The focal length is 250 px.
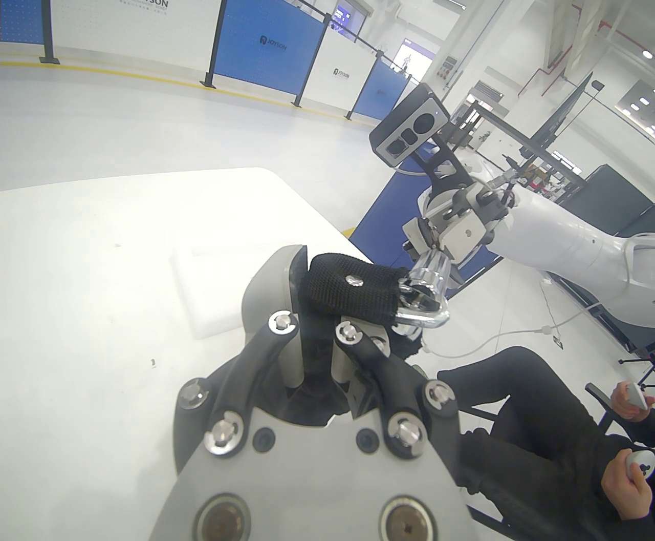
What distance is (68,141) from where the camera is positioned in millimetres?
1352

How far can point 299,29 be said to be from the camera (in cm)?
293.6

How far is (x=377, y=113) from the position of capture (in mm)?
5125

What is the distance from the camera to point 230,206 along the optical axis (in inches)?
22.44

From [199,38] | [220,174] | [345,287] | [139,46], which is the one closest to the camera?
[345,287]

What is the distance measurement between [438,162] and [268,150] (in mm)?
2495

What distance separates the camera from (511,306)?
259.2cm

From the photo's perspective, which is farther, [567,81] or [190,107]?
[567,81]

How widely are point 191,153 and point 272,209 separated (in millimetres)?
1632

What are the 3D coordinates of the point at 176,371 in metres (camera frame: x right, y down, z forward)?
(-0.177, 0.126, 0.300)

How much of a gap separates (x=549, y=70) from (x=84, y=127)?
22.847 feet

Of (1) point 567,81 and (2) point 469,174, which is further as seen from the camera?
(1) point 567,81

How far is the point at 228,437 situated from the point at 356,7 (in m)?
5.688

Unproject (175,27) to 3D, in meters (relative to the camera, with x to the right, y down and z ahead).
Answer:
(-1.422, -2.420, 2.226)

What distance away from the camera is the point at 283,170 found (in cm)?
230.7

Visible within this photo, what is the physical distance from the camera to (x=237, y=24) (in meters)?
2.509

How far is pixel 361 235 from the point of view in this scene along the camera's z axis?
4.871 feet
